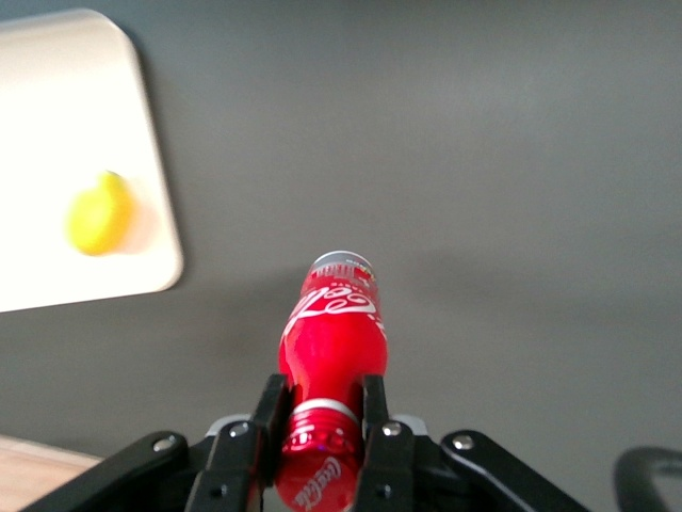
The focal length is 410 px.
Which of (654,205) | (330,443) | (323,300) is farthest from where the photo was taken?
(654,205)

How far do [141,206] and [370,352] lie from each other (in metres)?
0.34

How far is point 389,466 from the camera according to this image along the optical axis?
0.09 m

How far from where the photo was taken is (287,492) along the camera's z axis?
11.6cm

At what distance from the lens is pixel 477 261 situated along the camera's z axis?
41.2cm

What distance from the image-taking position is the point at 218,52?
0.38 metres

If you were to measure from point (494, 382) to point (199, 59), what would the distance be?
1.438 ft

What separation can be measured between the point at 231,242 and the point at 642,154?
0.41 m

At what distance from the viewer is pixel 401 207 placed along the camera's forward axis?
1.320 feet

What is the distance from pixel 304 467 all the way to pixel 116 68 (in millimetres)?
409

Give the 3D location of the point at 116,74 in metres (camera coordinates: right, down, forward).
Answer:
(-0.215, -0.171, 0.381)

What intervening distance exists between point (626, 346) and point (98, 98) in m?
0.58

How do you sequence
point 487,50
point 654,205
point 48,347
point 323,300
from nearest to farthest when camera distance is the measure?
point 323,300 < point 487,50 < point 654,205 < point 48,347

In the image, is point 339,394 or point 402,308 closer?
point 339,394

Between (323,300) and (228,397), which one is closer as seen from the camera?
(323,300)

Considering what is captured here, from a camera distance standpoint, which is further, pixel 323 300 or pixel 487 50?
pixel 487 50

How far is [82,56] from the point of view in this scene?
37.9cm

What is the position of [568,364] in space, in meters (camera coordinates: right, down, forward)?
(0.236, 0.114, 0.433)

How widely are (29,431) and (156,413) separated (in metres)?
0.15

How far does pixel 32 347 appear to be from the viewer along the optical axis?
0.44 m

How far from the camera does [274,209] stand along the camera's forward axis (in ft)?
1.33

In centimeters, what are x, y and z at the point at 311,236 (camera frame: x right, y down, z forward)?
(-3.4, -2.0, 41.0)

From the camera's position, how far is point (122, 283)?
0.42 meters
